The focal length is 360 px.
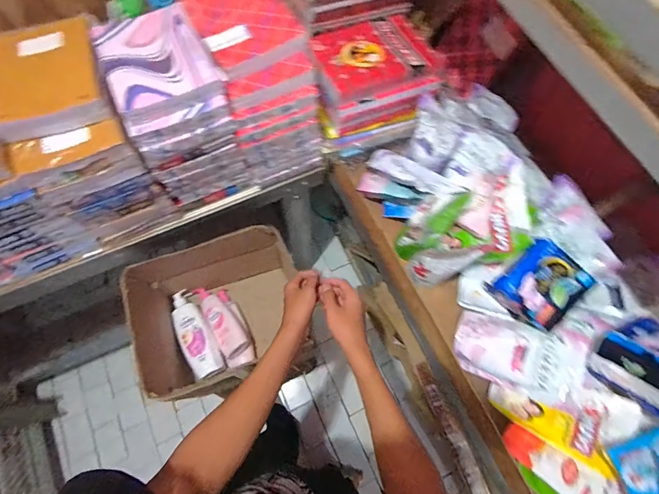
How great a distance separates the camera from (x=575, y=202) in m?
0.653

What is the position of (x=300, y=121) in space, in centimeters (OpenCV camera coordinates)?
(-5.6, -24.2, 69.8)

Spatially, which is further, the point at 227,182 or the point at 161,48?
the point at 227,182

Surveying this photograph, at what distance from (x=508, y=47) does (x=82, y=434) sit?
1789 mm

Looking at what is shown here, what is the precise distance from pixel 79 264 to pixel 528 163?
0.927 meters

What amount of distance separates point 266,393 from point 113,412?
1.221 m

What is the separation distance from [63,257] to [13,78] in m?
0.335

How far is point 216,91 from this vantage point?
0.596 meters

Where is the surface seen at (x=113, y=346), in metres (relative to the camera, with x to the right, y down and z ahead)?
(-0.857, 0.396, 1.438)

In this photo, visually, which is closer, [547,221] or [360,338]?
[360,338]

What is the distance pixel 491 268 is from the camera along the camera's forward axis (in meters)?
0.679

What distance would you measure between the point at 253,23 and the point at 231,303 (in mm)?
699

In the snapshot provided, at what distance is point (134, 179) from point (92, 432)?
1.190 metres

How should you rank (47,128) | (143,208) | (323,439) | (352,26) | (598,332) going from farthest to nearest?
(323,439), (352,26), (143,208), (598,332), (47,128)

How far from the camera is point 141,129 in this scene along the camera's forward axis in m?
0.574

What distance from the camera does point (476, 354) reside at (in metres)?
0.663

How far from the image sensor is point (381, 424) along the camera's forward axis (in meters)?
0.510

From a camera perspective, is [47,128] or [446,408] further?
[446,408]

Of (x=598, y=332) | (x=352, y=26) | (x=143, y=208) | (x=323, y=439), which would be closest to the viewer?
(x=598, y=332)

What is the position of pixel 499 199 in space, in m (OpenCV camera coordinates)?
(0.314, -0.087, 0.669)

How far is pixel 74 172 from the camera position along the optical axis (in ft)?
1.886

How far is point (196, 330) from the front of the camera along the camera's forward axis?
95.1 centimetres

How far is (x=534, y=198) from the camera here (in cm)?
68.0
